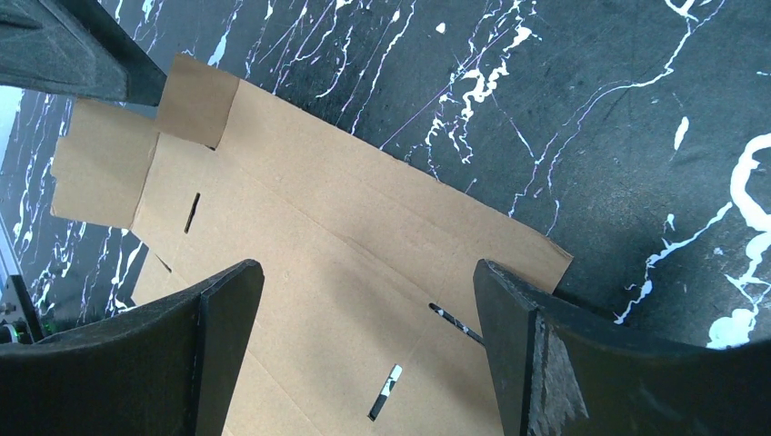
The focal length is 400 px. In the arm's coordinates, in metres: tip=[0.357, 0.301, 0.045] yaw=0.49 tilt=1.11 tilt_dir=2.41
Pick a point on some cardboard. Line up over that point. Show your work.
Cardboard: pixel (367, 240)
Spot straight below the gripper: (405, 268)
Error right in the image ≈ -0.021 m
Error up in the image ≈ 0.014 m
Image right, in the arm's axes = (cos(yaw), sin(yaw)) = (cos(0.49), sin(0.49)) = (0.882, 0.471)
Image up, in the arm's axes = (-sin(yaw), cos(yaw)) = (-0.471, 0.882)
Move = error right × image right + error up × image up = -0.021 × (0.882, 0.471) + 0.014 × (-0.471, 0.882) = (-0.025, 0.002) m
New position = tip + move = (0.357, 0.301) + (-0.025, 0.002) = (0.332, 0.303) m
Length of the move = √((-0.025)² + 0.002²) = 0.025 m
Lined up to begin with (within 0.02 m)? 0.025 ≥ 0.02, so no
